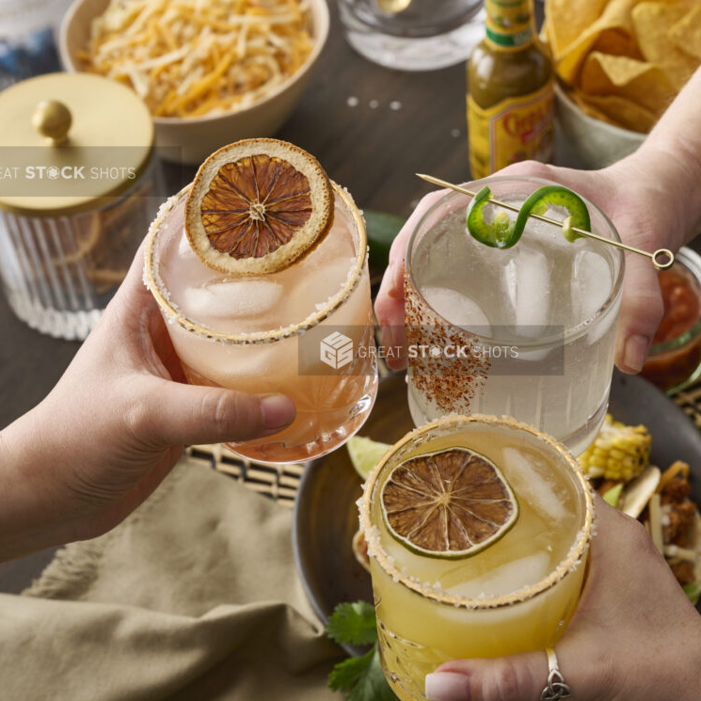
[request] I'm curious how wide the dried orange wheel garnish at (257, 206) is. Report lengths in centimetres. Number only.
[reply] 6.2
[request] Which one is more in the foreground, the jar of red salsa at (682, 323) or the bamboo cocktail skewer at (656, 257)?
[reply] bamboo cocktail skewer
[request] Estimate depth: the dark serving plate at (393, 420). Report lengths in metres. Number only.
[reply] 0.846
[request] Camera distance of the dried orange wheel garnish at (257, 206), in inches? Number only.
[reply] 24.5
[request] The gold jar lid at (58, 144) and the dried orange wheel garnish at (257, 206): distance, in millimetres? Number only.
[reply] 271
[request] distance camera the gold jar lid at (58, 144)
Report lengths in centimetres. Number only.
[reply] 84.8
